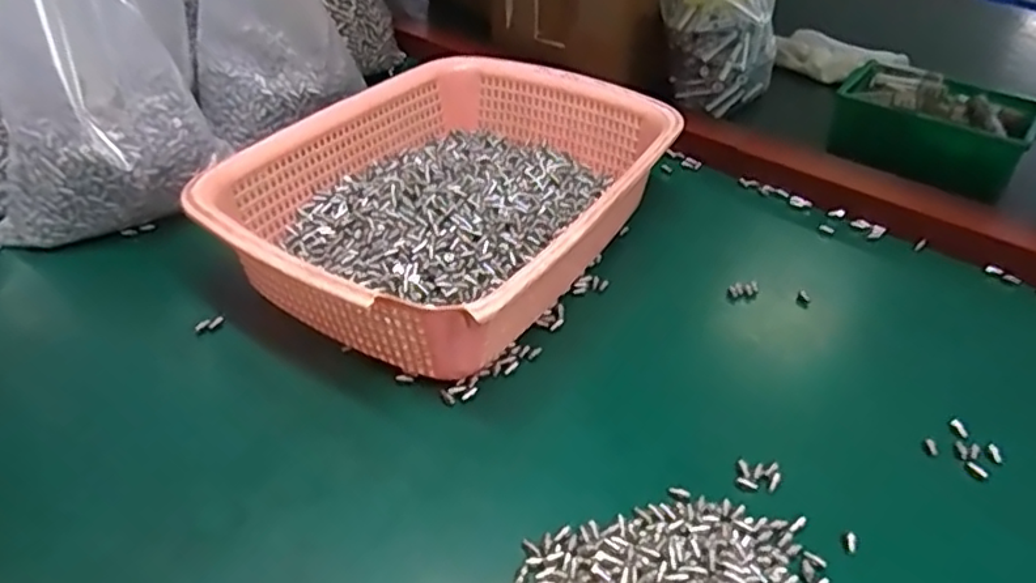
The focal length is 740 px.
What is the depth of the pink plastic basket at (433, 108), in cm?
48.9
